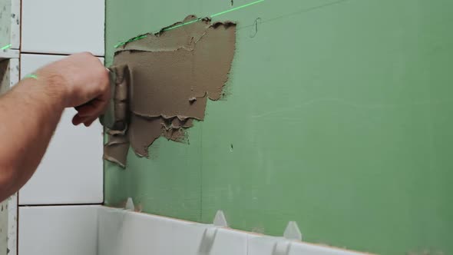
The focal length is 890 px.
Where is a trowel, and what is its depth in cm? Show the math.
Position in the image: (117, 100)
Endpoints: (114, 130), (120, 66)
Size in the image = sqrt((120 - 114)^2 + (130 - 66)^2) = 64 px
Real size: about 12.0 cm
Distance from the camera = focal length * real size / size in the image = 890 * 12.0 / 64 = 166.9 cm
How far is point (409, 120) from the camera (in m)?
1.151
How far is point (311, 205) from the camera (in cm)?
126.7
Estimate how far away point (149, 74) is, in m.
1.637
